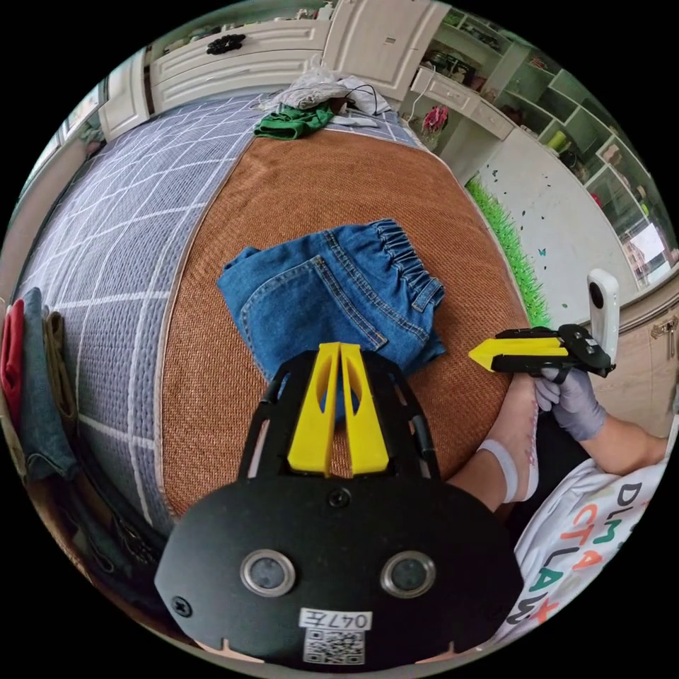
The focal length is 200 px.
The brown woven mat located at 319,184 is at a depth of 19.0 inches.
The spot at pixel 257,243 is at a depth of 15.2 inches.
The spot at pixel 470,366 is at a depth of 15.3 inches.
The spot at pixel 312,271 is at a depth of 13.0 inches.
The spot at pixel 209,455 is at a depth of 10.2 inches.
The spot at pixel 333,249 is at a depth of 13.4 inches.
